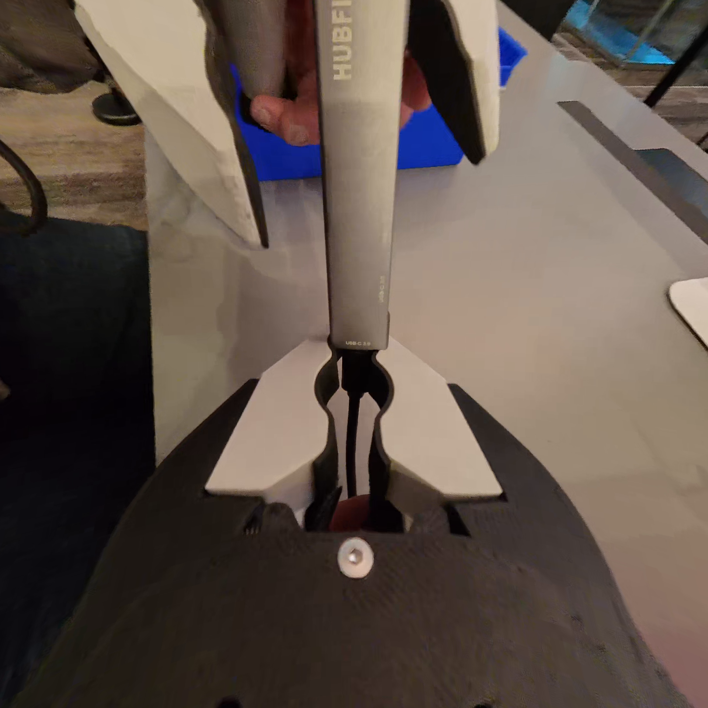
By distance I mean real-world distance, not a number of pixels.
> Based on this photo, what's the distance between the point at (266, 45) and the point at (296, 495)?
160mm
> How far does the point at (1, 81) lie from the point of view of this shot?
160mm
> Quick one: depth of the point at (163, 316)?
214mm
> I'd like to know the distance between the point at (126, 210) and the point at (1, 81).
1281mm
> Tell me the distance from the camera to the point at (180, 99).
62mm
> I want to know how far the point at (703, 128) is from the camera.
2188mm
